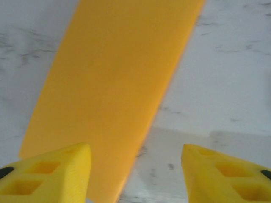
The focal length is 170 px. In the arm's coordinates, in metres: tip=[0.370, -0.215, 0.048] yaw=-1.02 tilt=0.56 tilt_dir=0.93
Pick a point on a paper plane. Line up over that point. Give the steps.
Paper plane: at (110, 84)
Spot straight below the gripper: (147, 138)
Gap right in the picture: about -0.029 m
Gap up in the picture: about 0.042 m
Picture right, in the arm's axes = (cos(yaw), sin(yaw)) = (cos(-1.02), sin(-1.02)) = (0.523, -0.852)
Picture up, in the arm's axes = (-sin(yaw), cos(yaw)) = (0.852, 0.523)
Move = gap right * picture right + gap up * picture up = -0.029 * (0.523, -0.852) + 0.042 * (0.852, 0.523) = (0.021, 0.047) m
New position = tip + move = (0.370, -0.215) + (0.021, 0.047) = (0.391, -0.168) m
Distance to move = sqrt(0.021^2 + 0.047^2) = 0.051 m
Lined up before the move (within 0.02 m)? 0.051 >= 0.02, so no
